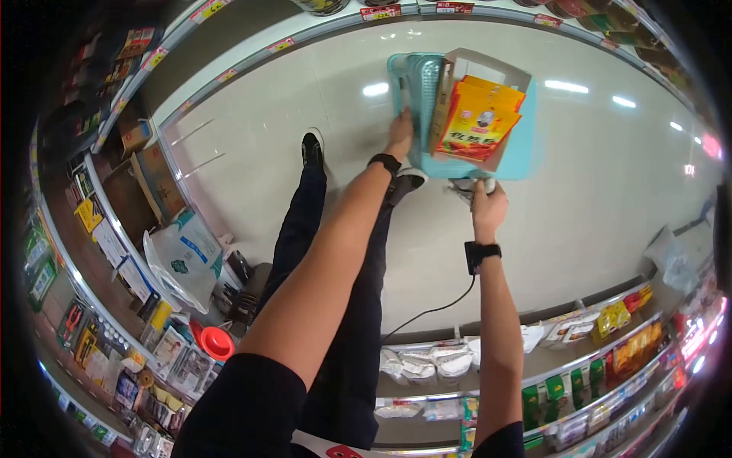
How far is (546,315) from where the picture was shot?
1390 mm

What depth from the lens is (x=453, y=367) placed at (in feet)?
4.776

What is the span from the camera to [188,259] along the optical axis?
75.4cm

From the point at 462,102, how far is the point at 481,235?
0.230 meters

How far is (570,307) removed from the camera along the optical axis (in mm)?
1401

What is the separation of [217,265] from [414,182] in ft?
3.197

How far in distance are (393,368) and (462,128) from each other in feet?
5.401

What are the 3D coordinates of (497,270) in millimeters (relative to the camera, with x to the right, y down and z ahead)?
(203, 54, 352)

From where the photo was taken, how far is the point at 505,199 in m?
0.405

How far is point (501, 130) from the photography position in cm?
34.7

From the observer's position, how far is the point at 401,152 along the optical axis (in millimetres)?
406

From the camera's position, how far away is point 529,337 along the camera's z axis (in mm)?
1351

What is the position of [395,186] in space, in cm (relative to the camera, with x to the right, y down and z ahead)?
(3.4, -9.2, 40.1)

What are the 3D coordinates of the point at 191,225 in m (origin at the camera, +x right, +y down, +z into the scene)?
(-0.856, -0.061, 0.840)

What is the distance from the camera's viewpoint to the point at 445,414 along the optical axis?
121.7 centimetres
